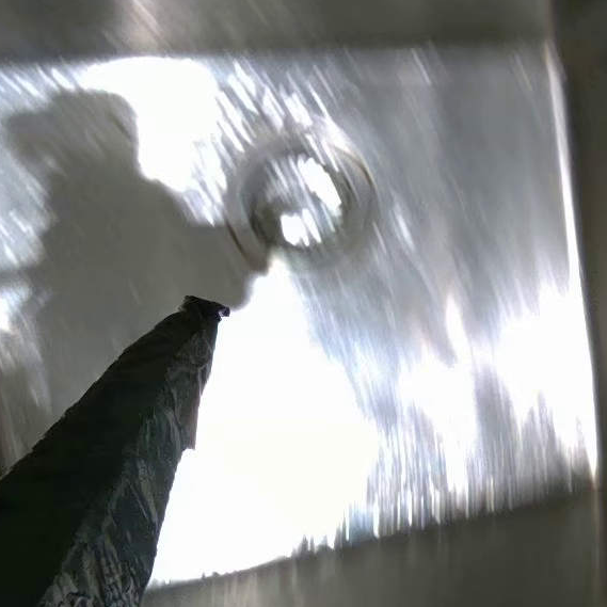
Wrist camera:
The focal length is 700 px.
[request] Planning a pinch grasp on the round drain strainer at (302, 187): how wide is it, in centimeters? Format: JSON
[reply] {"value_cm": 10.4}
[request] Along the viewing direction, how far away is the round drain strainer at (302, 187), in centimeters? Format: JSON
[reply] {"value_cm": 52.5}
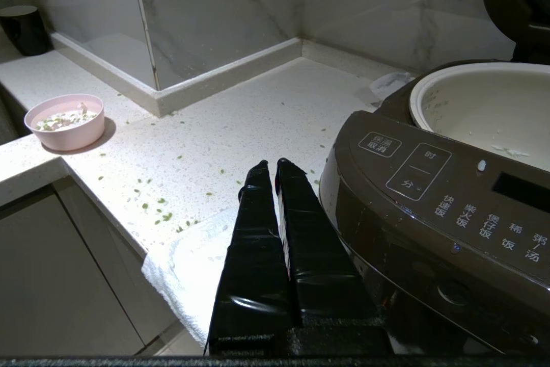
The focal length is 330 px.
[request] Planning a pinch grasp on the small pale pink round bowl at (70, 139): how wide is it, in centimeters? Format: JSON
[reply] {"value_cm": 11.7}
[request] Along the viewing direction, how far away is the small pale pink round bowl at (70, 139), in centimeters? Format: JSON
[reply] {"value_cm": 50.8}
